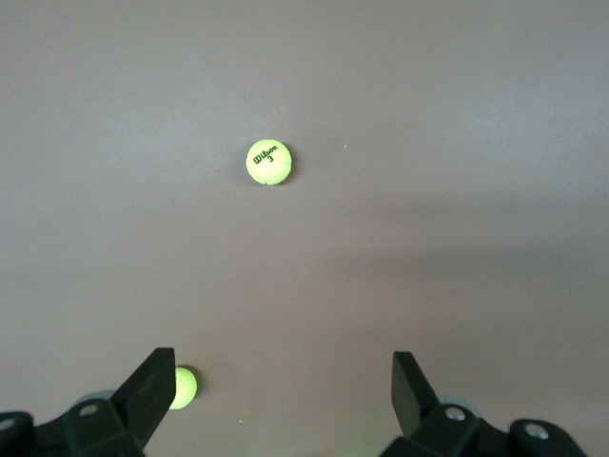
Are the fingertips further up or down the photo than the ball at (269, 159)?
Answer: down
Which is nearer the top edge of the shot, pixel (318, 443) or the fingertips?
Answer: the fingertips
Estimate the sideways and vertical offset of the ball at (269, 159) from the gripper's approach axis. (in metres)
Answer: 0.05 to the left, then 0.14 up
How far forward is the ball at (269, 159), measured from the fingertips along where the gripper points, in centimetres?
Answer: 39
